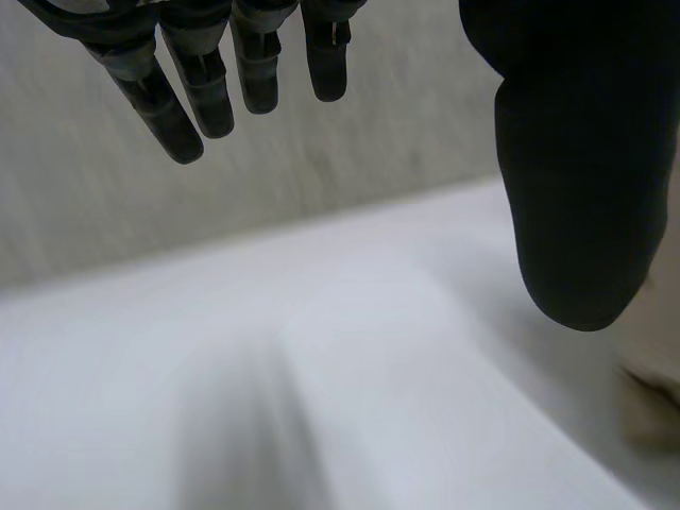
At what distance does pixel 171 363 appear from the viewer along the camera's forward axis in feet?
1.478

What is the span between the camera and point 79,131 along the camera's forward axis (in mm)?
584

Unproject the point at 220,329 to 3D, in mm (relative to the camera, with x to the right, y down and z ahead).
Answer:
(-143, 85, 494)

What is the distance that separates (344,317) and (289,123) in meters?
0.352

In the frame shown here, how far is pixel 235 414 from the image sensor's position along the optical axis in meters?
0.373

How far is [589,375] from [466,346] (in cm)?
10.5

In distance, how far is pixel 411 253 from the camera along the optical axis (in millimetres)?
599

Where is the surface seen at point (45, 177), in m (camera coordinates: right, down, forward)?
(-0.425, -0.116, 0.593)

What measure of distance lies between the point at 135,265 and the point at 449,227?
1.686ft

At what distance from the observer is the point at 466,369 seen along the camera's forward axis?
0.383m

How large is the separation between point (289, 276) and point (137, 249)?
10.75 inches

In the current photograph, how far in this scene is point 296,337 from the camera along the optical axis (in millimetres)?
460

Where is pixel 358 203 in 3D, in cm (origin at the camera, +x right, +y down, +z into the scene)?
(3.2, -10.1, 76.4)

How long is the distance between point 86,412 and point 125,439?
69 millimetres

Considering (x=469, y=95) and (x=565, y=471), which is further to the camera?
(x=469, y=95)

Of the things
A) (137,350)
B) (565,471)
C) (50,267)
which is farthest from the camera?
(50,267)

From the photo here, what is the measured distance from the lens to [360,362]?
0.411 metres

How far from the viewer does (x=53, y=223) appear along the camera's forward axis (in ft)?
2.035

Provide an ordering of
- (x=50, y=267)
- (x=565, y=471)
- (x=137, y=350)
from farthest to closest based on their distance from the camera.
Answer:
(x=50, y=267) > (x=137, y=350) > (x=565, y=471)

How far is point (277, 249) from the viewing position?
2.240 feet

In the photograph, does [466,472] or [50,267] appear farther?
[50,267]

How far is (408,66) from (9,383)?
2.310 feet

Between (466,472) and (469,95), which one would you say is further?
(469,95)
